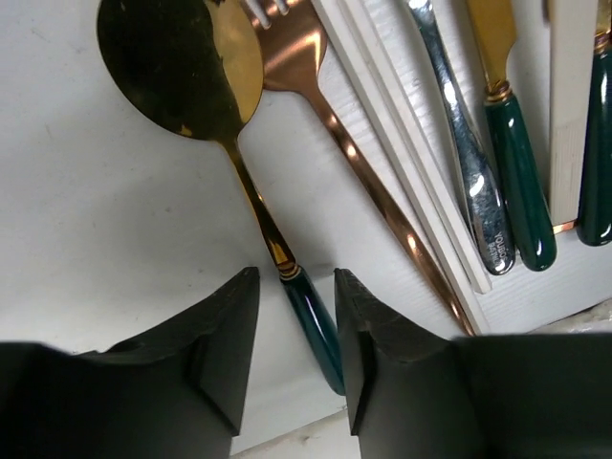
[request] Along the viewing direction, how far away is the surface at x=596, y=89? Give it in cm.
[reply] About 12.3 cm.
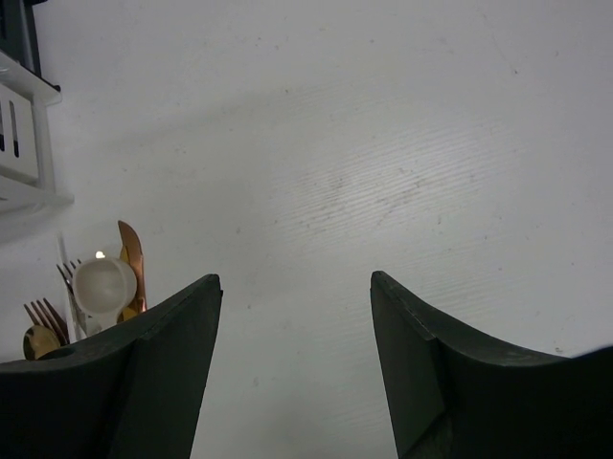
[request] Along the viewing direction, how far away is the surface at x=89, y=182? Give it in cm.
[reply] About 33.9 cm.
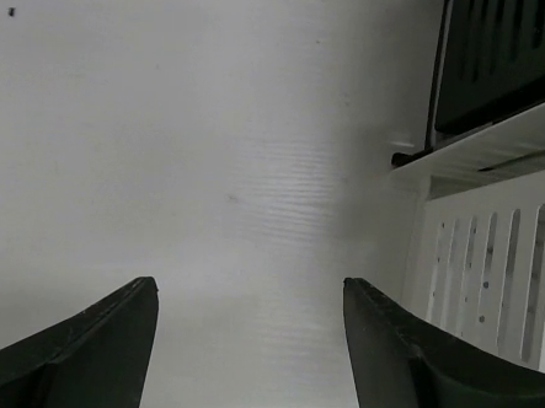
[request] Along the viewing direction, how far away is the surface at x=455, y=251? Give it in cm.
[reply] About 20.4 cm.
